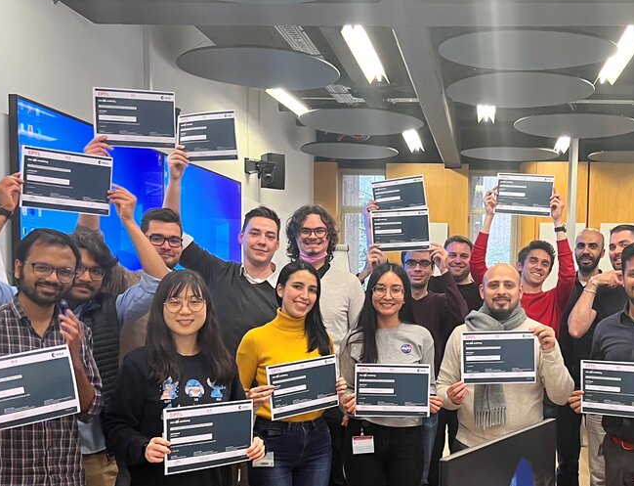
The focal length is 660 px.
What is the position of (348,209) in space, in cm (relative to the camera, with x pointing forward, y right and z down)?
(972, 46, -48)

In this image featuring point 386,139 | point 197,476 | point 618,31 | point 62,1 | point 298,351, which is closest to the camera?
point 197,476

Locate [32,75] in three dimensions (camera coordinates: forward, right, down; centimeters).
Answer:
(356, -151, -89)

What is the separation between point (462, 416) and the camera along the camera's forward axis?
283 centimetres

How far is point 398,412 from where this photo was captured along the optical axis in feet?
8.14

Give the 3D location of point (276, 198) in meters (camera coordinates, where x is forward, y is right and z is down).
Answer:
(7.81, -0.47, -0.51)

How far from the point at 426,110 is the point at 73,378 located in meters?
4.74

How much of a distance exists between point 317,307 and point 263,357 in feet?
1.00

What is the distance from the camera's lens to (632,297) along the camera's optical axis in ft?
9.31

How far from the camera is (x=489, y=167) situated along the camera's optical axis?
9.53 metres

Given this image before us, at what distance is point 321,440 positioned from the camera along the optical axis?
8.50 feet

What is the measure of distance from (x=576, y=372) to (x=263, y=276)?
180 centimetres

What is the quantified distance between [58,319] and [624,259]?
2.33 metres

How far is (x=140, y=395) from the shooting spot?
214cm

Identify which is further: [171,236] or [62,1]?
[62,1]

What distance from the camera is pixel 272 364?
2.54 meters

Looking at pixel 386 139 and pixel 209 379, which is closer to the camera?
pixel 209 379

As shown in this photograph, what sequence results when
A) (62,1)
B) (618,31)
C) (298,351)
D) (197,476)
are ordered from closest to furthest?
1. (197,476)
2. (298,351)
3. (62,1)
4. (618,31)

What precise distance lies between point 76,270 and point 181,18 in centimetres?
228

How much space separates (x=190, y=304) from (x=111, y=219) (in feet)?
6.78

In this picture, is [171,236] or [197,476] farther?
[171,236]

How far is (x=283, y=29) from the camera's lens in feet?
16.1

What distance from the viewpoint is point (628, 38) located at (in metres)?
4.58
